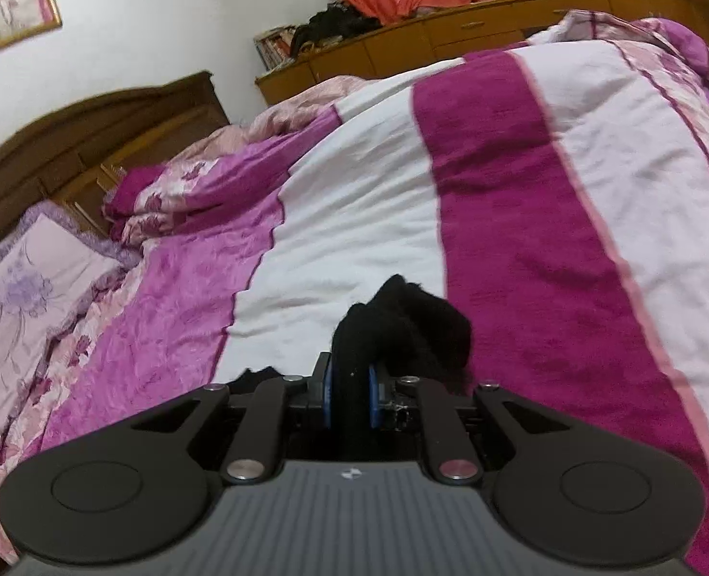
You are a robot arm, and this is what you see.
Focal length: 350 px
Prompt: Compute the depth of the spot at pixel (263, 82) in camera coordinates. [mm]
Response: About 2124 mm from the camera.

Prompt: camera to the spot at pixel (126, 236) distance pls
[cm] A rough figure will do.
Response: Maybe 95 cm.

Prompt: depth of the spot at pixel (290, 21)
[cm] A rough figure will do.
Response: It's about 207 cm away.

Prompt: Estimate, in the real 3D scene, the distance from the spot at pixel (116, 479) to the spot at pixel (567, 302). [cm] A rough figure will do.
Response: They're about 35 cm apart.

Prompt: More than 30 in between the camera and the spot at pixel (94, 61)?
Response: yes

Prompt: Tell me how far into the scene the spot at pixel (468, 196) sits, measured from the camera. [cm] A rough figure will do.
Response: Depth: 46 cm.

